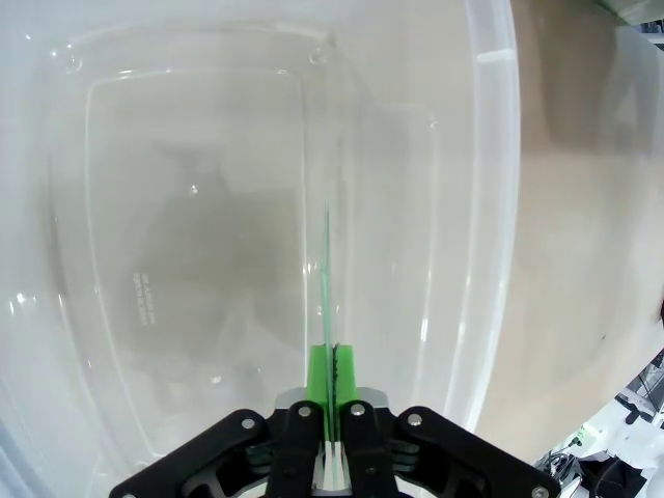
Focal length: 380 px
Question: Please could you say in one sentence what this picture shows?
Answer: A gripper with green fingertips holds a thin, translucent piece over a clear plastic bin on a tan surface.

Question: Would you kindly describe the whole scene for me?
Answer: The view looks down over a clear plastic bin resting on a light tan surface. A black gripper with green fingertips reaches in from the bottom edge, holding a thin, greenish, see-through piece upright. Some cables and other clutter can be seen in the lower right corner.

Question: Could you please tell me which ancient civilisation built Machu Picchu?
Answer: The Inca

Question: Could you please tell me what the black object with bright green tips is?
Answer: A robotic gripper

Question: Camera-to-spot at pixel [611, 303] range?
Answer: roughly 38.8 centimetres

